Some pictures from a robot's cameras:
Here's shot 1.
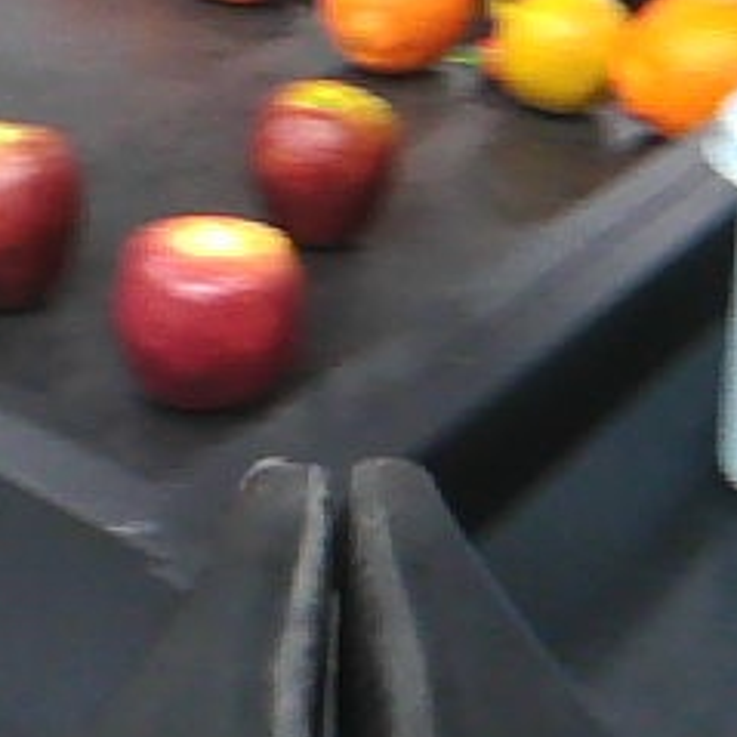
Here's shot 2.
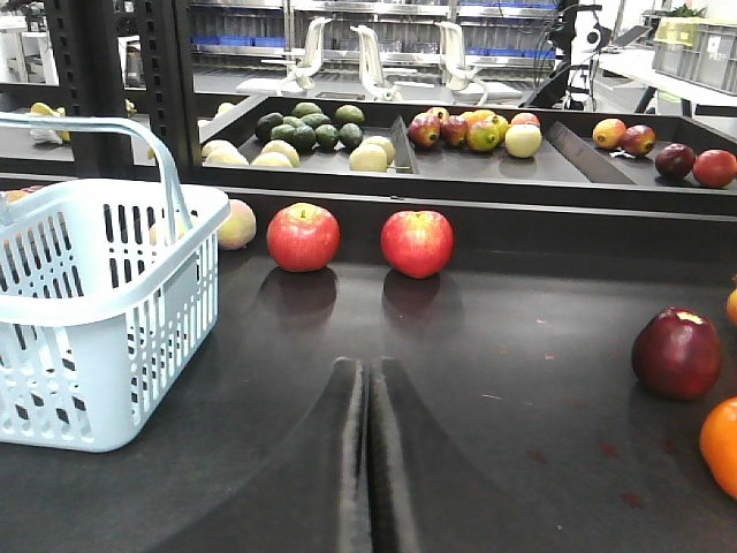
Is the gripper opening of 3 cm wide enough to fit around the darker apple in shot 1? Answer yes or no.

No

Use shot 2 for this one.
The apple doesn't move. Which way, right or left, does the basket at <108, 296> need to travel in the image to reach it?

right

